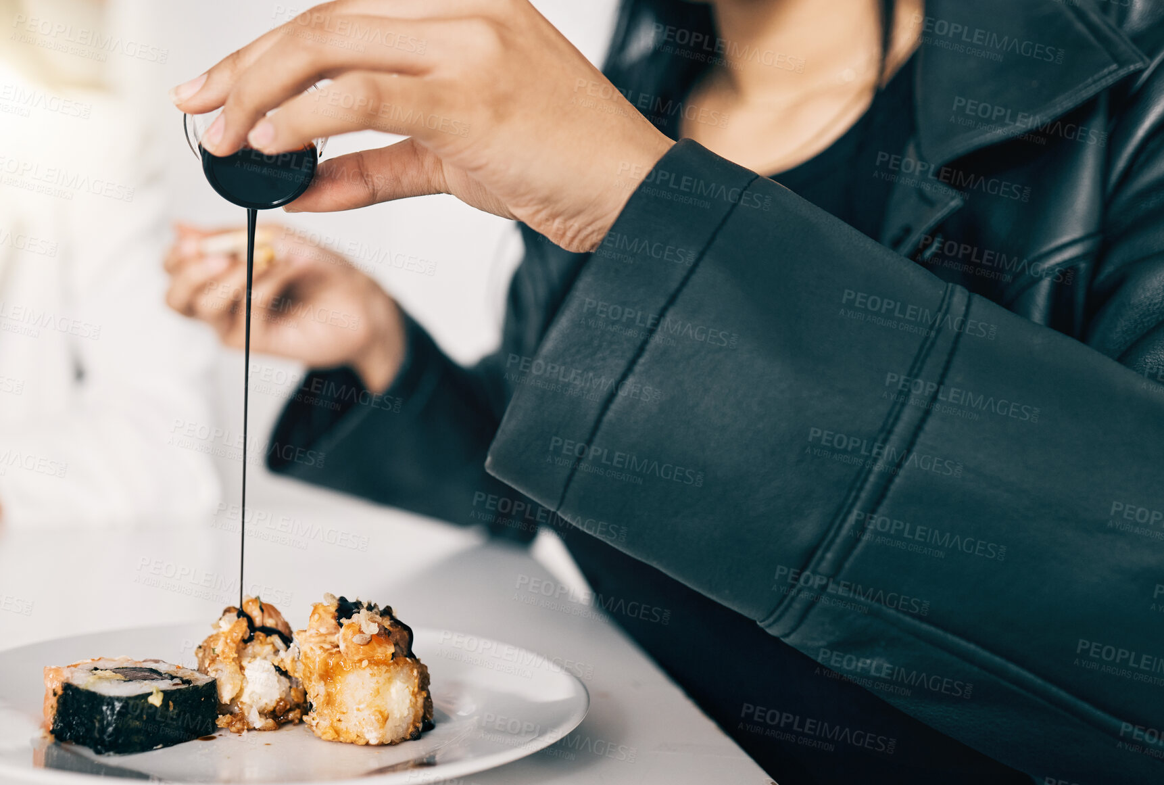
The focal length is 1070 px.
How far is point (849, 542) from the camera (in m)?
0.268
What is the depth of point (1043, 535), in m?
0.270
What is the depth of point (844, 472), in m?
0.265
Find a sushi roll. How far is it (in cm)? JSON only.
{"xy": [127, 704], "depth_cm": 29.3}
